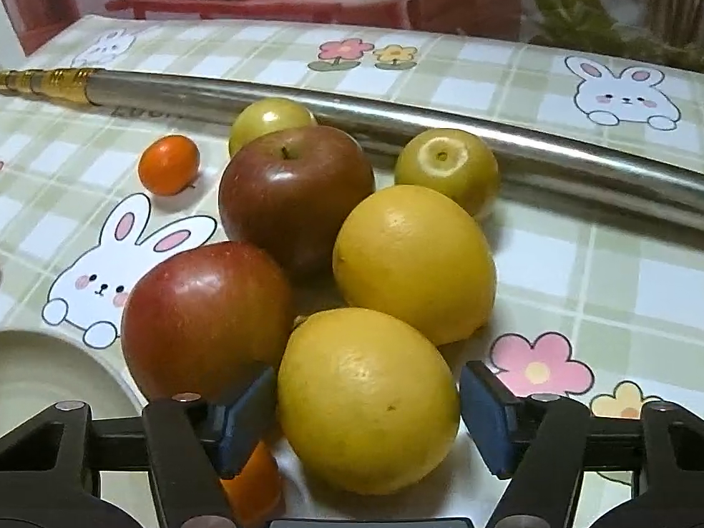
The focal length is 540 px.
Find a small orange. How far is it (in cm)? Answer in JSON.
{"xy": [170, 162], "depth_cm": 27.0}
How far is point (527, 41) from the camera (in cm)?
56.1
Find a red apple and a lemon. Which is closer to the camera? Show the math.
Red apple: at (214, 310), depth ~ 16.4 cm
Lemon: at (365, 395), depth ~ 12.2 cm
Comparison: 12.2 < 16.4
Closer: lemon
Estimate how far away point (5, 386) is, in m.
0.202
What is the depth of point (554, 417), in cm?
8.9
